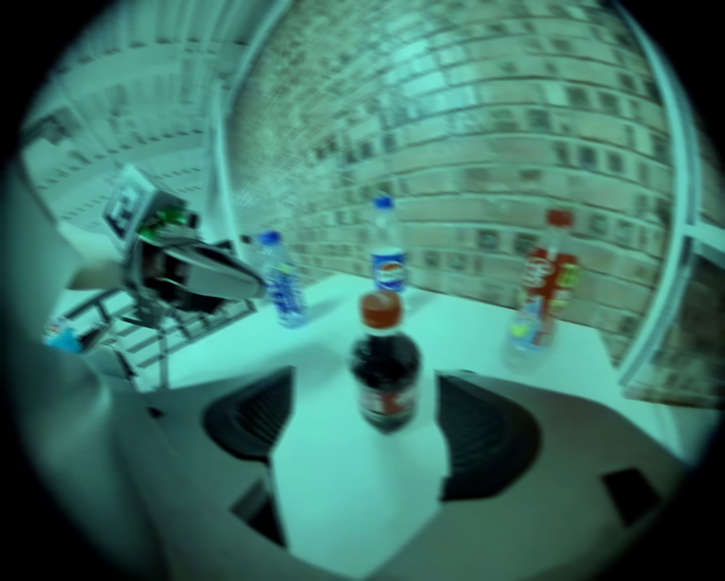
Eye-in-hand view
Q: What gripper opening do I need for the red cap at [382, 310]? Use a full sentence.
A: The red cap at [382, 310] is approximately 27 mm in width.
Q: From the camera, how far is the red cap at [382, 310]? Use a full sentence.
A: From the lens, the red cap at [382, 310] is about 107 mm away.
